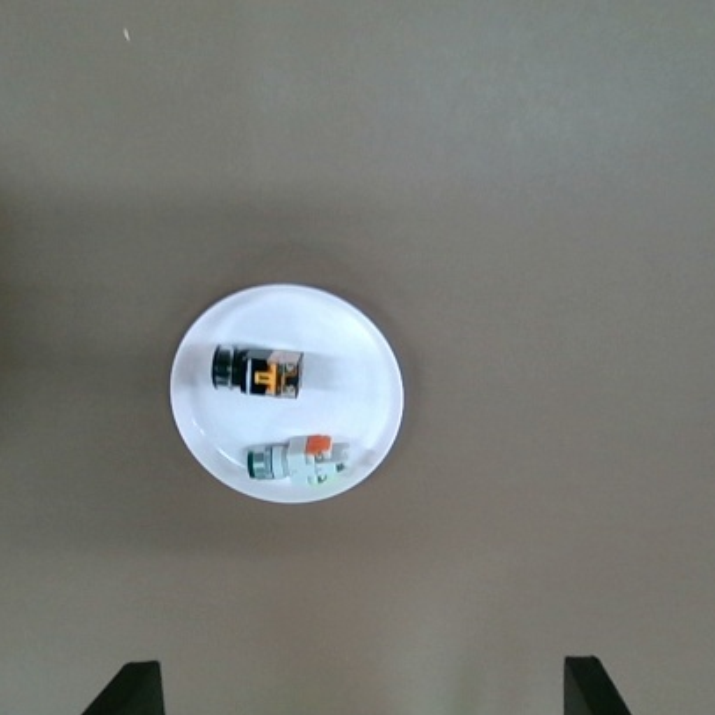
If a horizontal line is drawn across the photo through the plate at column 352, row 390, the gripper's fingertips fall below it.
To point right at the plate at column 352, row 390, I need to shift 1.2 in to the left and 1.6 in up.
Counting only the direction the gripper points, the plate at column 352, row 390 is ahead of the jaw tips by 15.6 in.
